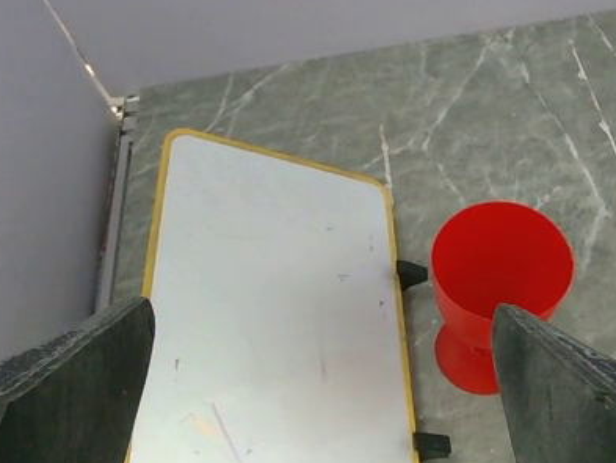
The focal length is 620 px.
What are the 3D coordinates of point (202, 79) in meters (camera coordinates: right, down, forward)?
(-0.125, -0.181, 0.738)

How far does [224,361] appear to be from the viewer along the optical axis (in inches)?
16.77

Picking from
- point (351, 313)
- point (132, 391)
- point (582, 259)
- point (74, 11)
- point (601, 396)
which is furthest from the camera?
point (74, 11)

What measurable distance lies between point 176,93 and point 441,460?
0.502 m

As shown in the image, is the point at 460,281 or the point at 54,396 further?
the point at 460,281

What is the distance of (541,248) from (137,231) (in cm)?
41.2

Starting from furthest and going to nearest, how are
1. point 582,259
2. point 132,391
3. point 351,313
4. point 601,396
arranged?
point 582,259 → point 351,313 → point 132,391 → point 601,396

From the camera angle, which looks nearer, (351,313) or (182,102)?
(351,313)

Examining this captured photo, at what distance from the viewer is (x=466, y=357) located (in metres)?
0.490

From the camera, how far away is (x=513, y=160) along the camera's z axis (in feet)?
1.977

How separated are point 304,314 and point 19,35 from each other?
1.228 feet

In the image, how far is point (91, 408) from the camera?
11.3 cm

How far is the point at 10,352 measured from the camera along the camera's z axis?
48.8 centimetres

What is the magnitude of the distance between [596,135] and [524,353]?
55.2 cm

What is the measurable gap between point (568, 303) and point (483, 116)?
0.222m

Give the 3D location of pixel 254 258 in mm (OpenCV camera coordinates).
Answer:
(-41, 21, 480)

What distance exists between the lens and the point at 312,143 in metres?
0.657

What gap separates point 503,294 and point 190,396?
23.1 centimetres

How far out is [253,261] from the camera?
1.570 feet

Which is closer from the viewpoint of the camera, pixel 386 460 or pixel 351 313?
pixel 386 460

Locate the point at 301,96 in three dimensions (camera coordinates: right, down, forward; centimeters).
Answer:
(-0.7, -15.2, 69.6)

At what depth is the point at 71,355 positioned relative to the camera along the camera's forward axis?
0.348 feet

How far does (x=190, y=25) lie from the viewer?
68.3cm
